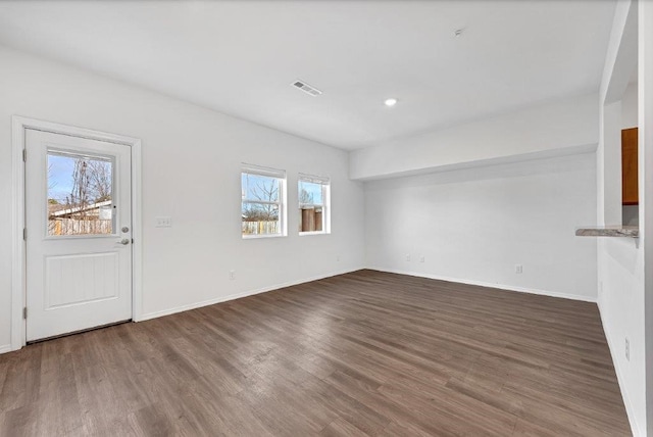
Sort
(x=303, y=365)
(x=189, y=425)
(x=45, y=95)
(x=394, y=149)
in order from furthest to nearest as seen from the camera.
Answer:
(x=394, y=149) → (x=45, y=95) → (x=303, y=365) → (x=189, y=425)

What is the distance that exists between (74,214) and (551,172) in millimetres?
6432

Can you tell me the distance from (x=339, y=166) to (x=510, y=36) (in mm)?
3909

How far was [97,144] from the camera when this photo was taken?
2.96 m

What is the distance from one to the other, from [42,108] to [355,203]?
17.1ft

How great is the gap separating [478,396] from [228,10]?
330 cm

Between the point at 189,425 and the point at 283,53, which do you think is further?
the point at 283,53

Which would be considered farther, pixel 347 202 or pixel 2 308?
pixel 347 202

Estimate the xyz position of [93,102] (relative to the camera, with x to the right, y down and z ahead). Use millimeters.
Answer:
(-2568, -1276, 2902)

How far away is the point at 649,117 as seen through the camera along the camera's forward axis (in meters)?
1.21

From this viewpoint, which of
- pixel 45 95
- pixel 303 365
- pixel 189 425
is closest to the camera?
pixel 189 425

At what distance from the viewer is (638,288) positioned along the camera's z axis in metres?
1.36

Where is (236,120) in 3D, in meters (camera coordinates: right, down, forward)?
(-1.41, -1.52, 4.11)

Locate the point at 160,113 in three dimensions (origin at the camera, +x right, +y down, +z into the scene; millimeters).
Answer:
(-2114, -1334, 3359)

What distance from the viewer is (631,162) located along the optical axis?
2539 mm

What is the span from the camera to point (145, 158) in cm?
324

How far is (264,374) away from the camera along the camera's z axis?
2.05m

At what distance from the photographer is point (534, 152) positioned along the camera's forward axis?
380 centimetres

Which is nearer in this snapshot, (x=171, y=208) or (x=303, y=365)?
(x=303, y=365)

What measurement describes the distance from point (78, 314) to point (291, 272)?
291cm

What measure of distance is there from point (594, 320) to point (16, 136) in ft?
21.0

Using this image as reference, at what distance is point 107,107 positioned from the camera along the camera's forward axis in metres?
2.99

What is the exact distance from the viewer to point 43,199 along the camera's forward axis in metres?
2.65
